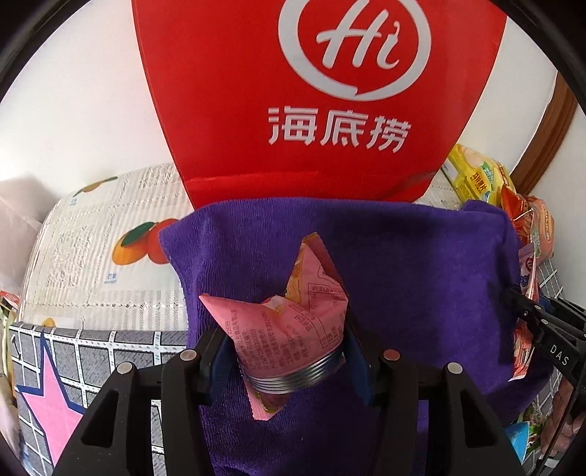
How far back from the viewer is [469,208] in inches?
7.75

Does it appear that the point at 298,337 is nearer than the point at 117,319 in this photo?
Yes

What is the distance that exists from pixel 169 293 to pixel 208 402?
0.114m

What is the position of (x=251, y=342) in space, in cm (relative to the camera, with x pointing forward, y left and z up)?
(8.6, 1.5, -3.6)

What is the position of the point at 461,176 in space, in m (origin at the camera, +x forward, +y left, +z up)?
(0.228, -0.236, 0.107)

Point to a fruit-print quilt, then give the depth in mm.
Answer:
(103, 249), 170 mm

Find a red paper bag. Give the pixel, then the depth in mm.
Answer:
[311,110], 111 mm

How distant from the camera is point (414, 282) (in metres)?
0.165

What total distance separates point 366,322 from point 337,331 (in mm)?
64

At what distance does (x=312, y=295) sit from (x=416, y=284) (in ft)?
0.365

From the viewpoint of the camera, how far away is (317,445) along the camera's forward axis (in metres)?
0.104

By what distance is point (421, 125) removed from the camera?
0.118 metres

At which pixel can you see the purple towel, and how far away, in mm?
(403, 264), 171 mm

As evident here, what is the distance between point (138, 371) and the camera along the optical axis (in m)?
0.067

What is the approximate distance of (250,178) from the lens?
0.156 m

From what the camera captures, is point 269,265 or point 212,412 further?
point 269,265

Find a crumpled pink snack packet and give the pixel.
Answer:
(293,322)

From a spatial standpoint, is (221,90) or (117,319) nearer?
(221,90)

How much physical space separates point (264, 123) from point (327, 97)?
41 millimetres

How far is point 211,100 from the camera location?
0.098 metres

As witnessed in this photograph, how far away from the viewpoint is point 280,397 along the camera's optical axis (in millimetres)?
98
